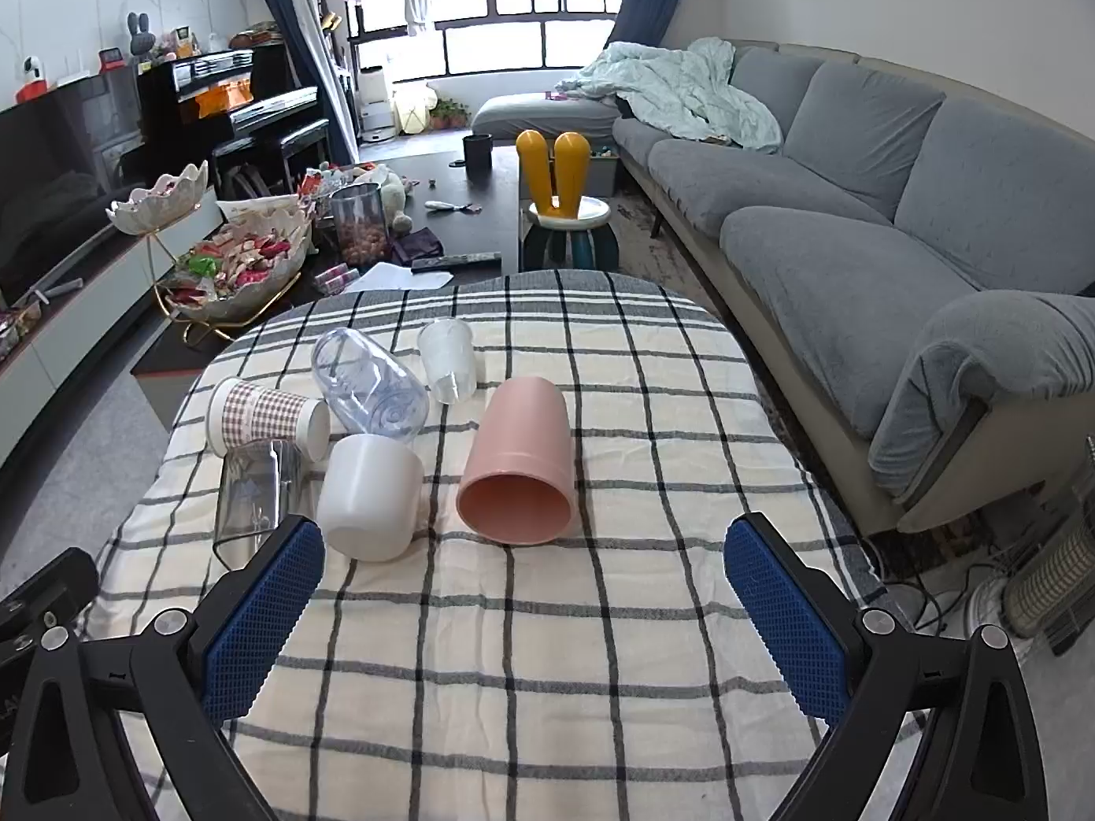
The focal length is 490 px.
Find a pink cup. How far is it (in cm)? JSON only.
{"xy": [519, 464], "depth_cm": 27.8}
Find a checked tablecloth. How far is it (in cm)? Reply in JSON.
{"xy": [516, 666], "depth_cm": 24.7}
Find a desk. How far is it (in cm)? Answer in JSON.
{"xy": [594, 666], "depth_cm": 24.4}
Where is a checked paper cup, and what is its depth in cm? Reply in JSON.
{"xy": [265, 417], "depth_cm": 34.2}
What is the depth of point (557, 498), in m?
0.30
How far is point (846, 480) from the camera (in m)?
0.67
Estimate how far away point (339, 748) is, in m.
0.20
